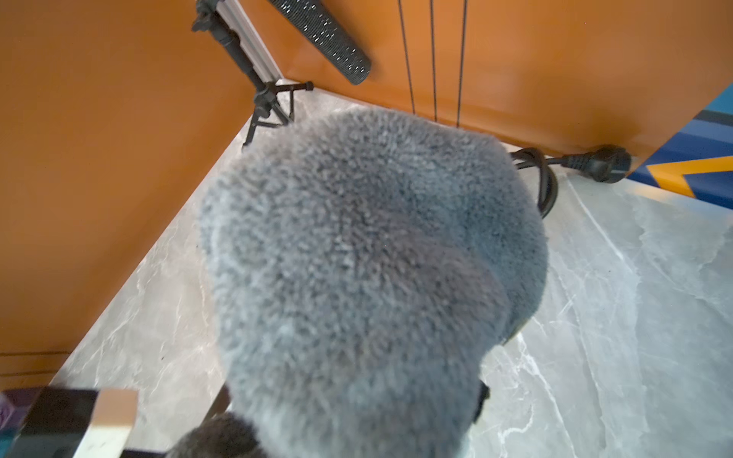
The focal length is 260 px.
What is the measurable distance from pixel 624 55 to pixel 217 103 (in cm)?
58.3

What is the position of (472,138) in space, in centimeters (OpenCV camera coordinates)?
(3.0, -2.1, 6.7)

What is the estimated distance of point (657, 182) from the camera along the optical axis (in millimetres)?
280

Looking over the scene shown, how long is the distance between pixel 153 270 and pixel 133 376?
0.499ft

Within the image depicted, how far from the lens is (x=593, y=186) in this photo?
286mm

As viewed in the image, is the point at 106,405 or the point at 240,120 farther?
the point at 240,120

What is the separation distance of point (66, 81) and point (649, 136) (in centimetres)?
69.9

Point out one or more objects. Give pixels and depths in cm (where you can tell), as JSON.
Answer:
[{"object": "grey fluffy cloth", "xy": [368, 257]}, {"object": "black power plug", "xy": [594, 163], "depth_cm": 27.4}]

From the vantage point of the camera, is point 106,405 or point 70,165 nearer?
point 106,405

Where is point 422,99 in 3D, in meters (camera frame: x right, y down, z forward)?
(0.095, -0.173, 0.383)

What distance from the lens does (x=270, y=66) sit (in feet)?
1.743

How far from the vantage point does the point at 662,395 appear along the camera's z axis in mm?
215

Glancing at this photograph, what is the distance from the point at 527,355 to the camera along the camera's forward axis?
0.820 feet

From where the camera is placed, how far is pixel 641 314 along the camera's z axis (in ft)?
0.776

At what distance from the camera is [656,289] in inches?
9.43

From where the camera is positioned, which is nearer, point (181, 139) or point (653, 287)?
point (653, 287)

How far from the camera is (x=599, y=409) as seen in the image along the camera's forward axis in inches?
8.75

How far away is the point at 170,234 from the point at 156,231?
62 mm
